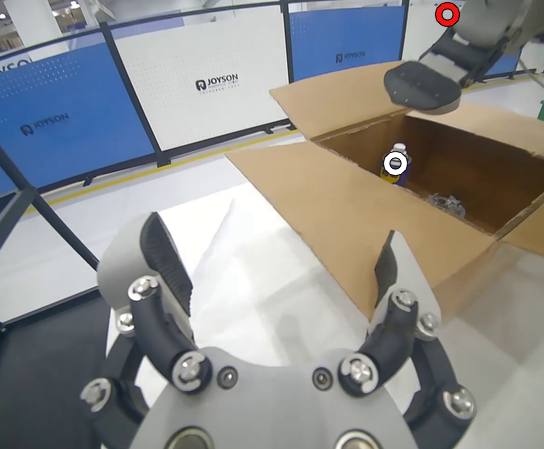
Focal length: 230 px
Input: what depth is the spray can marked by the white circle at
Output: 0.346 meters.
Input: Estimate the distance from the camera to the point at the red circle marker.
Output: 2.316 meters.
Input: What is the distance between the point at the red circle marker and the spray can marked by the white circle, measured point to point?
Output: 3.616 meters.
